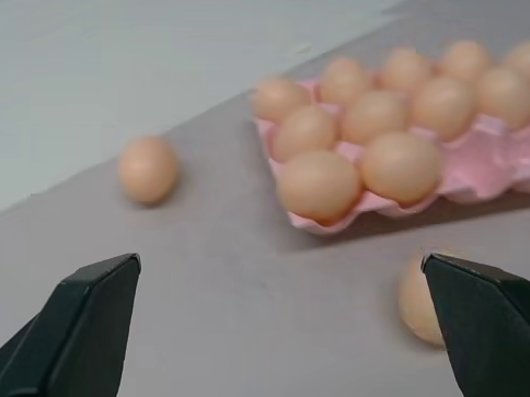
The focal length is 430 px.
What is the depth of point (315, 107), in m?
0.27
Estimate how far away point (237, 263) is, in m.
0.25
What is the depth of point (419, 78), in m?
0.29
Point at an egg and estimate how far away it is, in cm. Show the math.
Pixel: (149, 164)
Endpoints: (148, 137), (148, 203)
Apparent size = 203 − 137 = 66 px
Real size ≈ 4.3 cm
Depth = focal length × real size / apparent size = 430 × 4.3 / 66 = 28.0 cm
